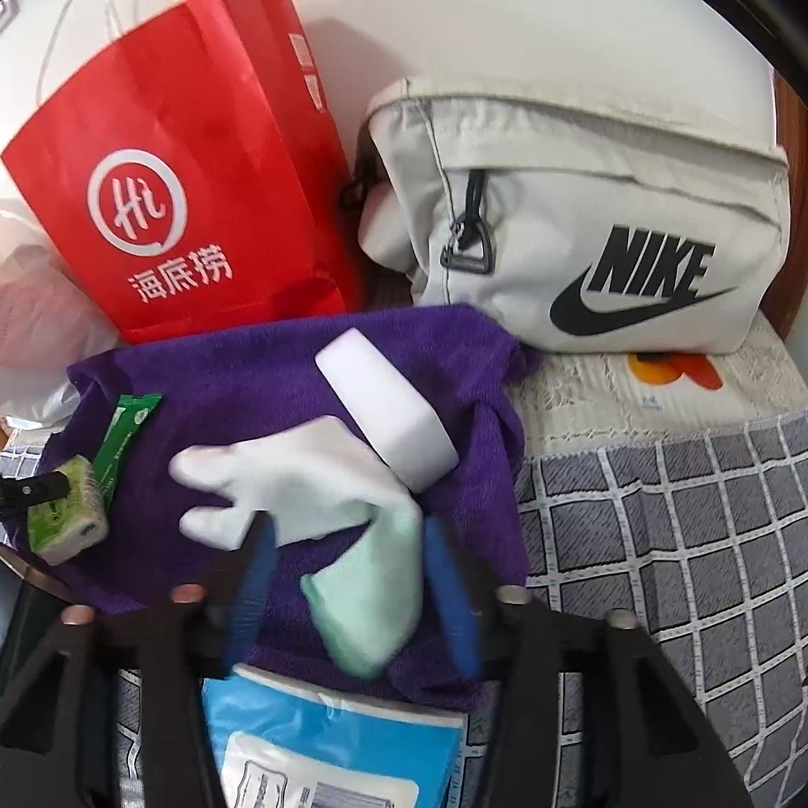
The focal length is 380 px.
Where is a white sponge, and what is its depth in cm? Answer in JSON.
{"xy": [390, 411], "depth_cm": 16.1}
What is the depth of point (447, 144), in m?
0.166
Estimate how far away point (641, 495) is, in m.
0.156
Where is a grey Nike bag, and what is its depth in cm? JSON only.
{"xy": [596, 222], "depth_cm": 15.4}
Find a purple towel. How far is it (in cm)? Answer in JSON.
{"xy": [234, 385], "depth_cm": 28.0}
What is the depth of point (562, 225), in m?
0.164
